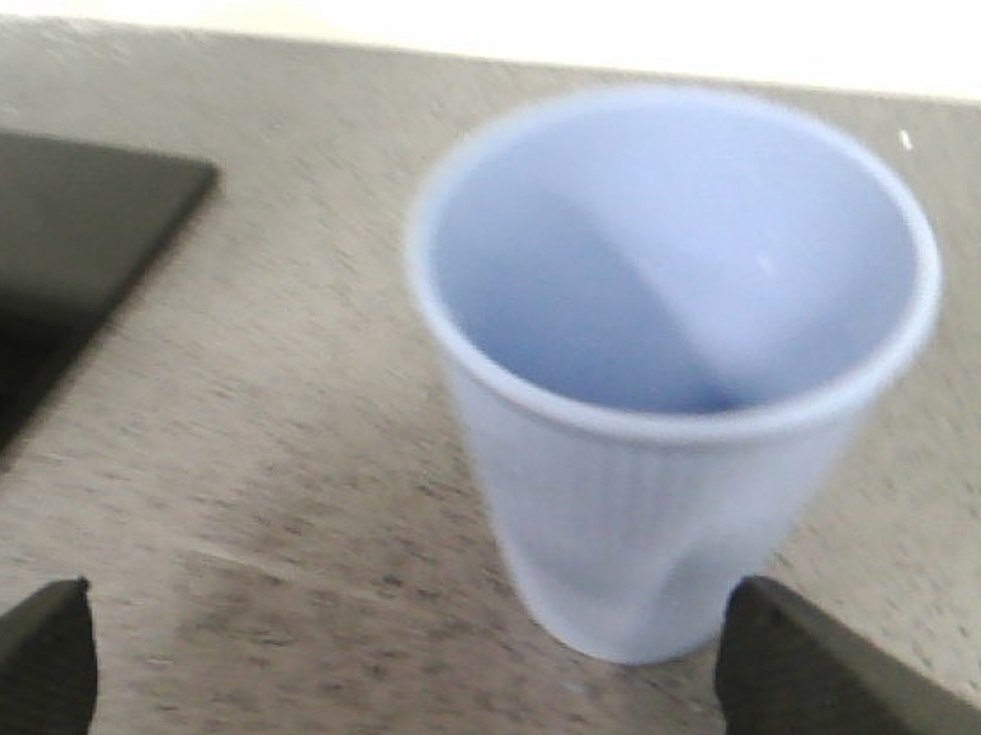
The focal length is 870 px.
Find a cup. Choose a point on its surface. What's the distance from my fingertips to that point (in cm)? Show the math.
Where the fingertips would meet: at (431, 643), depth ≈ 11.7 cm
Cup: at (675, 284), depth ≈ 18.9 cm
Forward = object depth - fingertip depth = 18.9 - 11.7 = 7.2 cm
Right of the fingertips ≈ 5.5 cm
Down from the fingertips ≈ -5.8 cm
Total distance = sqrt(forward^2 + right^2 + down^2) = sqrt(7.2^2 + 5.5^2 + (-5.8)^2) = 10.8 cm
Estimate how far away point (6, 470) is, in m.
0.27
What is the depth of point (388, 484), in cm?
24.9
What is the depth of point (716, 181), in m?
0.17
